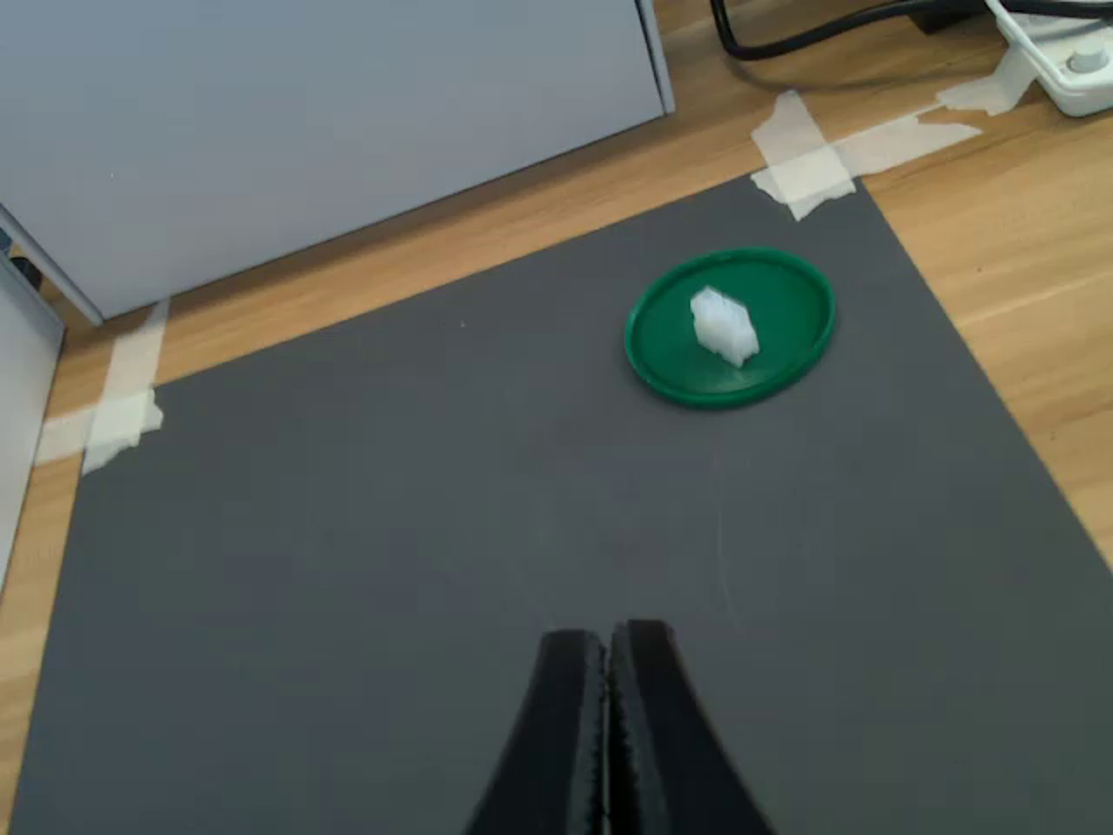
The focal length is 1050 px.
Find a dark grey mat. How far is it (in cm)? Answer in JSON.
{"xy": [348, 557], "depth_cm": 43.4}
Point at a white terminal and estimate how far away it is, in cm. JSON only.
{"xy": [722, 326], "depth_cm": 43.0}
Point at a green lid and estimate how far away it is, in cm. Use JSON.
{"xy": [792, 331], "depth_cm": 43.5}
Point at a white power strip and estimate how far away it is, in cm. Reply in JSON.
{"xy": [1070, 60], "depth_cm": 47.3}
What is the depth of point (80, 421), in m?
0.549
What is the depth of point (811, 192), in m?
0.490
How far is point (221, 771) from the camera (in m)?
0.387
